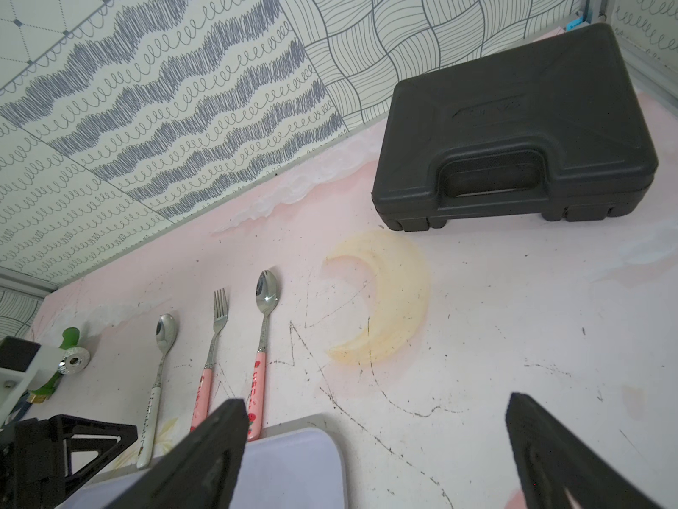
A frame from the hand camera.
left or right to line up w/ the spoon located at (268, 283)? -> Left.
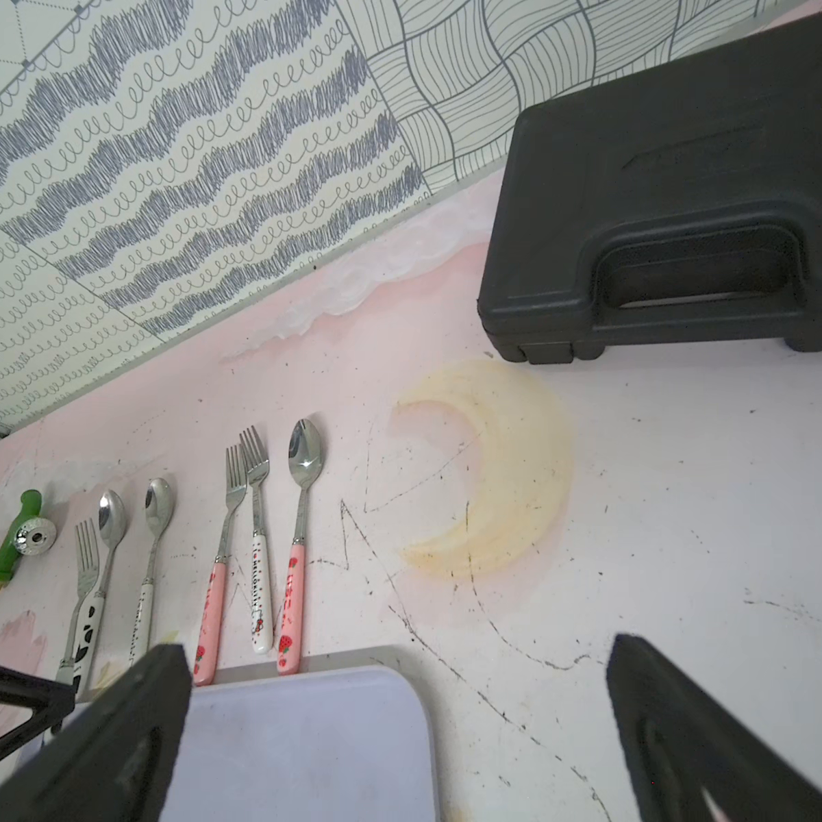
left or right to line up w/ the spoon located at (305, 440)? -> Left.
